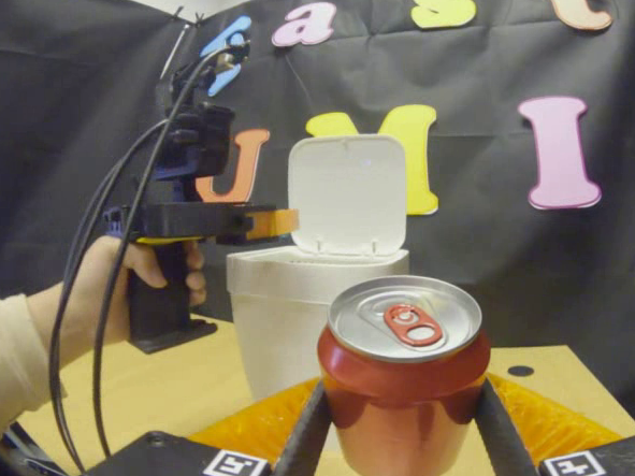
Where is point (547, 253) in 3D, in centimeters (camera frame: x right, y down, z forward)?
(47.9, 4.1, 60.7)

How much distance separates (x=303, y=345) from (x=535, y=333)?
58.7cm

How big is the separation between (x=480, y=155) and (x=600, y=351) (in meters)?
0.601

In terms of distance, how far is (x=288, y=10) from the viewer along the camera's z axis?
98.5 centimetres

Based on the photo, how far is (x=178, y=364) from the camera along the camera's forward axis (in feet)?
2.197

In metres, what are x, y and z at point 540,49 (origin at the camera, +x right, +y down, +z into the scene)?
(0.511, -0.536, 0.590)

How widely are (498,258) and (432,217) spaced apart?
182 millimetres

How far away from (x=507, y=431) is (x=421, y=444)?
0.037 m

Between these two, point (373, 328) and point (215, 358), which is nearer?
point (373, 328)

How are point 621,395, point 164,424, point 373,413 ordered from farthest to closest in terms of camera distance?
point 621,395 → point 164,424 → point 373,413

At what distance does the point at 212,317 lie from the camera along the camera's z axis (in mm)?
1040

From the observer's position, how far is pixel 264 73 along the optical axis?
99.5 centimetres

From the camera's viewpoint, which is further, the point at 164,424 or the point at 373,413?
the point at 164,424

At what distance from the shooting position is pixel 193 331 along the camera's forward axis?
0.258 meters

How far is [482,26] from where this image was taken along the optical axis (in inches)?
26.62

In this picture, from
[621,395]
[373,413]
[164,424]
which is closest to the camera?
[373,413]

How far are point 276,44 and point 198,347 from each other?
105.0 centimetres

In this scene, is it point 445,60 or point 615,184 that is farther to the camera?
point 445,60

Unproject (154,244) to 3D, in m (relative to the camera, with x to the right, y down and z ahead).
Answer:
(-0.124, 0.006, 0.238)

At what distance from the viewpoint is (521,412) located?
0.293 feet

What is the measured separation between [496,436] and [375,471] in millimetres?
66

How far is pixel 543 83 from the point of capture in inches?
23.41

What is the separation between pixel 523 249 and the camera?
2.071 ft
